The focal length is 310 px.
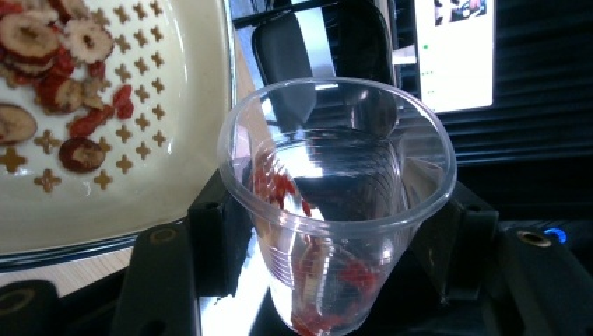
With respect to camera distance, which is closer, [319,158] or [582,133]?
[319,158]

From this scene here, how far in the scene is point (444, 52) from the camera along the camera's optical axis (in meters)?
1.78

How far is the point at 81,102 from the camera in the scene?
0.10 meters

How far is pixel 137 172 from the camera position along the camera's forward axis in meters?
0.13

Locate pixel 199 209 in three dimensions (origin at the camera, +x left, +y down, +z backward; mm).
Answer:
(22, 10, -70)

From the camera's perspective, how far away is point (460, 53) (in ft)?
5.82

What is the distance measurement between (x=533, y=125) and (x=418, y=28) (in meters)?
1.27

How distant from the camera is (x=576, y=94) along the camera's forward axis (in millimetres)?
2087

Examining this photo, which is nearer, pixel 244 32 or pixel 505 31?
pixel 244 32

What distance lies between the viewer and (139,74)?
13.2 centimetres

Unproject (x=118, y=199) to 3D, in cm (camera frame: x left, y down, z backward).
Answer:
(6.9, 1.2, -11.8)

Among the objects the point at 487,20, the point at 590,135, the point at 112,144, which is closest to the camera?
the point at 112,144

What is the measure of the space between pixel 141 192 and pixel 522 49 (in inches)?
100.74

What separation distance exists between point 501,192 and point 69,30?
2.86 m

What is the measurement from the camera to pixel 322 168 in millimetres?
133

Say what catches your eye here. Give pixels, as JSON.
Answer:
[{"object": "clear plastic cup", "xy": [336, 203]}]

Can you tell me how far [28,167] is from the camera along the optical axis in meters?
0.09

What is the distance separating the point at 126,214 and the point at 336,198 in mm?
86
